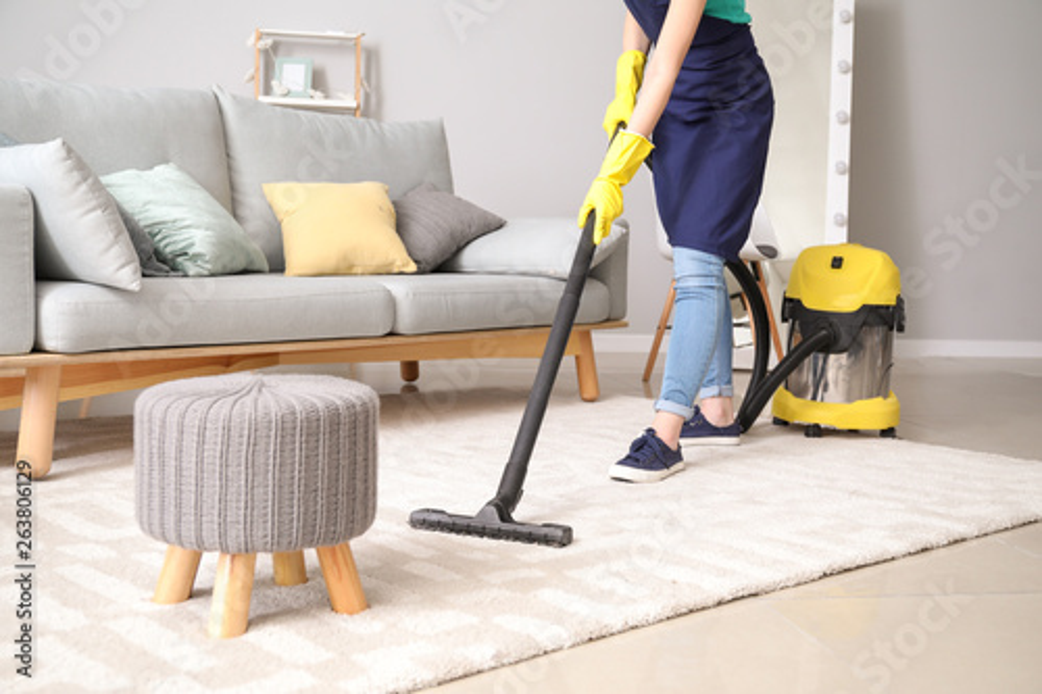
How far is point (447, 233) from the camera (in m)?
3.20
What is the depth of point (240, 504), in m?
1.25
